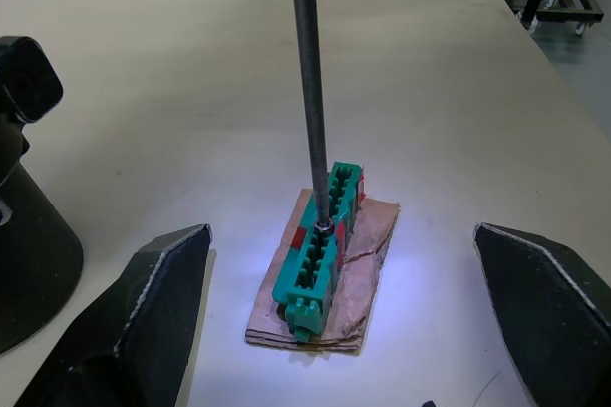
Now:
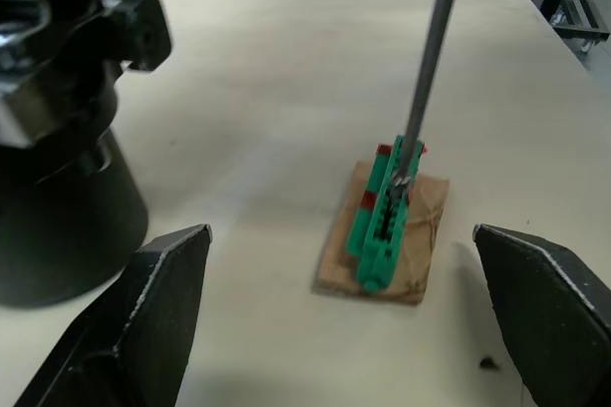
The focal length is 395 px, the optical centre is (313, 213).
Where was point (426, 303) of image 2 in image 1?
[365, 349]
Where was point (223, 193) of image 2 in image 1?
[160, 230]
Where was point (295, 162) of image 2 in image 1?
[238, 191]
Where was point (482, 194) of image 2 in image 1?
[435, 217]
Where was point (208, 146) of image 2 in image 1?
[150, 177]
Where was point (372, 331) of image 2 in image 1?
[303, 385]
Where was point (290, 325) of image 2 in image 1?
[216, 382]
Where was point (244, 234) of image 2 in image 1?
hidden
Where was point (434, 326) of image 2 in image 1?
[371, 376]
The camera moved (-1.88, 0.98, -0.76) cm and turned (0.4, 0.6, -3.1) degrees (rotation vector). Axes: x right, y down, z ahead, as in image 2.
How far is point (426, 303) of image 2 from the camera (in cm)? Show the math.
Match in image 1: (365, 349)
Lens distortion: small
With the camera's turn undone = (365, 349) rotated by (-0.4, -0.6, 3.1) degrees = (353, 354)
Shift in x = 353 - 426 = -73 px
Pixels from centre = 353 - 313 = 40 px
Depth = (focal length × move right - pixels from centre × move ahead) / shift = (395 × (-1.88) - 40 × (-0.76)) / (-73) = (-742.6 - (-30.4)) / (-73) = -712.2 / (-73) = 9.8 cm
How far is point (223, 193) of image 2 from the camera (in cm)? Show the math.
Match in image 1: (160, 230)
Lens distortion: small
With the camera's turn undone = (160, 230) rotated by (-0.4, -0.6, 3.1) degrees = (154, 224)
Shift in x = 154 - 223 = -69 px
Pixels from centre = 154 - 313 = -159 px
Depth = (focal length × move right - pixels from centre × move ahead) / shift = (395 × (-1.88) - (-159) × (-0.76)) / (-69) = (-742.6 - 120.84) / (-69) = -863.44 / (-69) = 12.5 cm
